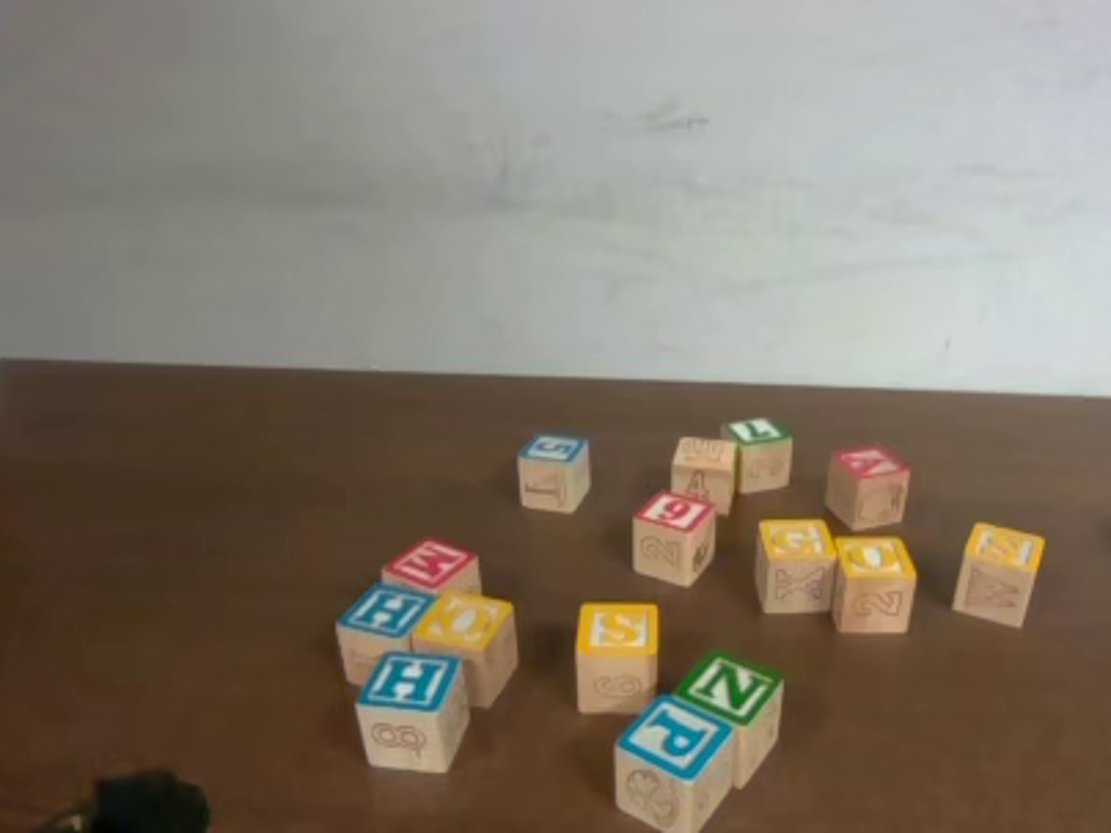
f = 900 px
Prompt: Considering only the image's vertical axis, to reach the green-topped cube located at (732, 688), which way does the yellow-faced cube located at (1002, 559) need to move?
Response: down

Prompt: From the green-topped cube located at (732, 688) to the blue-faced cube located at (413, 716): what is the 3D move in camera-relative left/right, up/down and forward/back? (in inches) A rough figure will do.
Response: left by 4 in / down by 0 in / back by 0 in

Prompt: Is the yellow-faced cube located at (1002, 559) more than 2.4 in wide? Yes or no?
Response: no

Prompt: Is the blue-faced cube located at (413, 716) narrow enough to fit in a gripper that opens to 4 in? Yes or no?
Response: yes

Prompt: Compared with the yellow-faced cube located at (1002, 559), which side is the blue-faced cube located at (413, 716) on in the image, left or right?
Response: left

